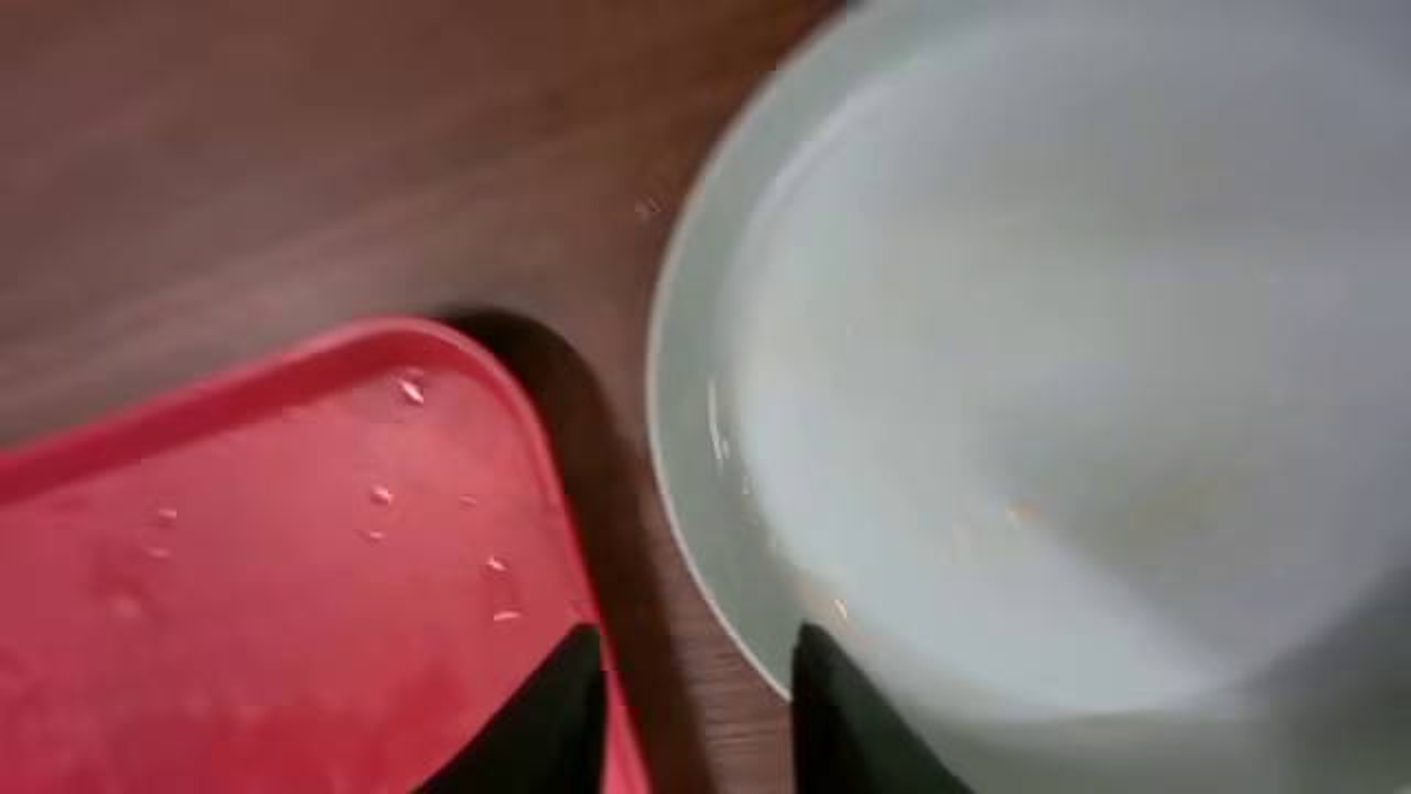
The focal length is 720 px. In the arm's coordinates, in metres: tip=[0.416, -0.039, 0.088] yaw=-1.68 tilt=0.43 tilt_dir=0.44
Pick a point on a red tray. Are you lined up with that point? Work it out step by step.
Red tray: pixel (296, 581)
Where the gripper would land: (782, 509)
Gap right in the picture ≈ -0.157 m
Gap up in the picture ≈ -0.035 m
Picture right, in the arm's axes = (cos(yaw), sin(yaw)) = (cos(-1.68), sin(-1.68)) = (-0.109, -0.994)
Picture up, in the arm's axes = (-sin(yaw), cos(yaw)) = (0.994, -0.109)
Move = gap right * picture right + gap up * picture up = -0.157 * (-0.109, -0.994) + (-0.035) * (0.994, -0.109) = (-0.018, 0.160) m
New position = tip + move = (0.416, -0.039) + (-0.018, 0.160) = (0.398, 0.121) m
Distance to move = sqrt((-0.018)^2 + 0.160^2) = 0.161 m
Lined up (within 0.02 m)? 0.161 >= 0.02, so no
